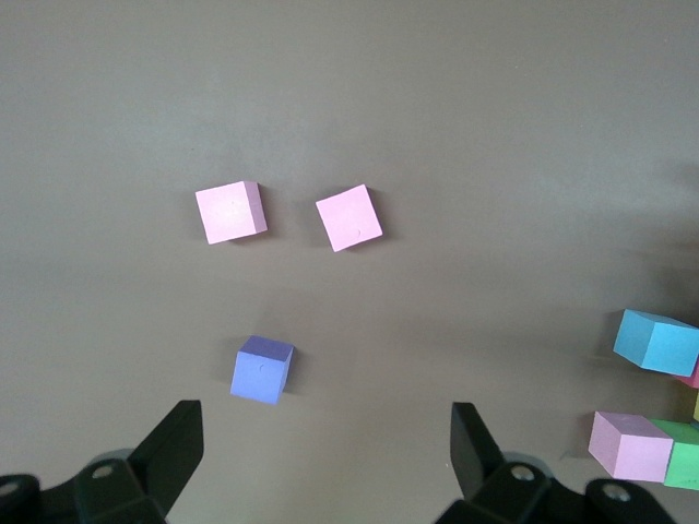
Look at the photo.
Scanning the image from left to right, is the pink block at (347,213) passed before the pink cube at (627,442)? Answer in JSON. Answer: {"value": "yes"}
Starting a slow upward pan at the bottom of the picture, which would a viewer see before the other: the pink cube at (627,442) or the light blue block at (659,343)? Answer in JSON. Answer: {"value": "the pink cube"}
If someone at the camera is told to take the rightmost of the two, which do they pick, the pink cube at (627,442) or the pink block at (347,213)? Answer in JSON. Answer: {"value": "the pink cube"}
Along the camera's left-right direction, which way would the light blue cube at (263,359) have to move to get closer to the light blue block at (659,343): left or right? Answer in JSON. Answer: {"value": "right"}
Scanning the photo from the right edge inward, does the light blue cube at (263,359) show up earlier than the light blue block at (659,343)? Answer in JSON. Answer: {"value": "no"}
